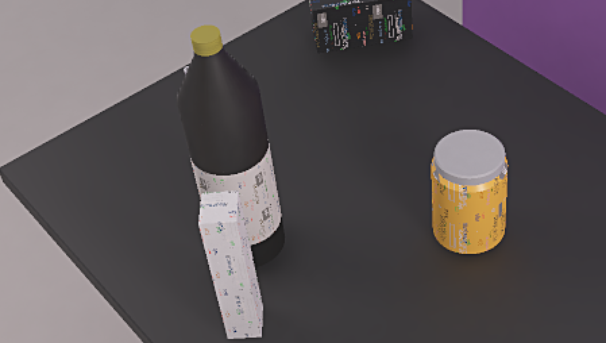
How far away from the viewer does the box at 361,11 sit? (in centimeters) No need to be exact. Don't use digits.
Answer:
One hundred fifty-two centimetres.
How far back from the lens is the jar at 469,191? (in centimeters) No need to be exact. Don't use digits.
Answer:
One hundred nineteen centimetres.
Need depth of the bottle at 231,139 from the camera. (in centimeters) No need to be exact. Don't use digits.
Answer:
One hundred fourteen centimetres.
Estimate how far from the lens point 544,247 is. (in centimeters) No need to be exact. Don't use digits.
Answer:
One hundred twenty-six centimetres.
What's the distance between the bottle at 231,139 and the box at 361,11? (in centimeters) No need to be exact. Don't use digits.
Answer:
Forty-five centimetres.
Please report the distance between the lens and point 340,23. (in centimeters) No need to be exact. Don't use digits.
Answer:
One hundred fifty-three centimetres.
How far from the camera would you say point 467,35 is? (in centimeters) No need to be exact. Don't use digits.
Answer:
One hundred fifty-five centimetres.
